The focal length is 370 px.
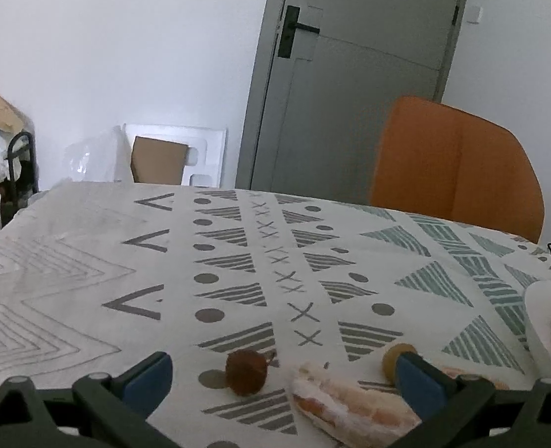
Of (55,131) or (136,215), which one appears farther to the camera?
(55,131)

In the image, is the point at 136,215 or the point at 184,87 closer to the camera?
the point at 136,215

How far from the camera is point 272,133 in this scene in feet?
5.166

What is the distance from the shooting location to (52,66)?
1.296m

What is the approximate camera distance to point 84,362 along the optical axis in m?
0.175

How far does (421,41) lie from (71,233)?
165.7 centimetres

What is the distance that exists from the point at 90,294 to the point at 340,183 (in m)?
1.566

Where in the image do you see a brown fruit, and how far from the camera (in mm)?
[245,373], 178 mm

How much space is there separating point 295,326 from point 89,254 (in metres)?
0.175

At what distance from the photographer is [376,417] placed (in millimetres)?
160

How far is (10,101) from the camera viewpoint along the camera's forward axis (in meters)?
1.315

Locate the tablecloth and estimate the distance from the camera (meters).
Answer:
(55, 284), 0.230 meters

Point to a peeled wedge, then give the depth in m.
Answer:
[351, 409], 0.164 m

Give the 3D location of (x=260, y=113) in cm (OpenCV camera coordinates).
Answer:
(-6.5, -47.6, 153.1)

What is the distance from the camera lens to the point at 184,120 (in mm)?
1512

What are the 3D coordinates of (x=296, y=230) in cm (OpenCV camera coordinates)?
(2.0, 0.6, 36.3)

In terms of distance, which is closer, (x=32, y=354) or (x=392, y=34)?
(x=32, y=354)

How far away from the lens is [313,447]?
15.7 centimetres

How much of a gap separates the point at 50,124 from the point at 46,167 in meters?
0.210

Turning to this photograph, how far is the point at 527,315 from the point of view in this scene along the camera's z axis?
23.0cm
